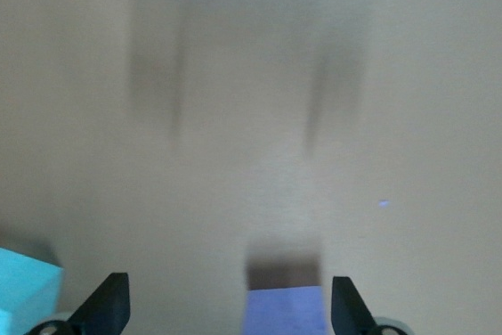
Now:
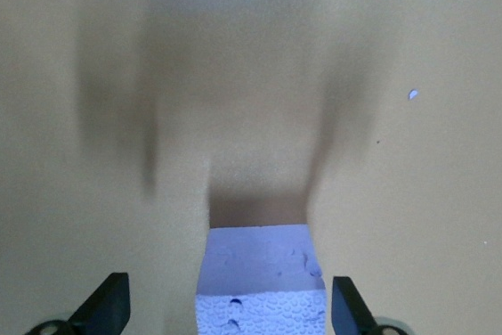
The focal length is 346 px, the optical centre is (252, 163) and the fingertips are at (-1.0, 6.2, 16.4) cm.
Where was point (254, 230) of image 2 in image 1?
[279, 291]
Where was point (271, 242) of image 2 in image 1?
[292, 301]
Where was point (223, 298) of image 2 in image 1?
out of view
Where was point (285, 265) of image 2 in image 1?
[302, 320]
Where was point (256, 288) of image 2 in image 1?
out of view
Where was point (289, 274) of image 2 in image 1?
[305, 327]
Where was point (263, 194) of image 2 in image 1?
[285, 262]
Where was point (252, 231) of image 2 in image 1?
[278, 292]
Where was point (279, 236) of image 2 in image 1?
[298, 296]
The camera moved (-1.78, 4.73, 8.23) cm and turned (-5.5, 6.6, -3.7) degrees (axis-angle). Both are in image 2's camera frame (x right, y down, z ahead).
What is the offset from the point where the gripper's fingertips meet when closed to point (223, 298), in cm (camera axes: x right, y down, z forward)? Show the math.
Same point in image 1: out of view, so can't triangulate
Estimated depth: about 14.4 cm
Right of the camera = (x - centre x) * depth / focal length = (223 - 252) * 14.4 / 346 = -1.2 cm
Down from the camera = (y - centre y) * depth / focal length = (298 - 163) * 14.4 / 346 = 5.6 cm
From the fingertips = (right, down, depth) - fingertips = (-1.2, 5.6, 14.4) - (-1.0, 6.2, 16.4) = (-0.2, -0.6, -2.0) cm
Would closing now pinch that exact spot? yes
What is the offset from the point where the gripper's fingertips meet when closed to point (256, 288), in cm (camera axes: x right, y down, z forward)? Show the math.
Same point in image 1: out of view, so can't triangulate
Estimated depth: about 14.7 cm
Right of the camera = (x - centre x) * depth / focal length = (256 - 252) * 14.7 / 346 = 0.2 cm
Down from the camera = (y - centre y) * depth / focal length = (288 - 163) * 14.7 / 346 = 5.3 cm
From the fingertips = (right, down, depth) - fingertips = (0.2, 5.3, 14.7) - (-1.0, 6.2, 16.4) = (1.2, -0.9, -1.7) cm
Would closing now pinch that exact spot? maybe
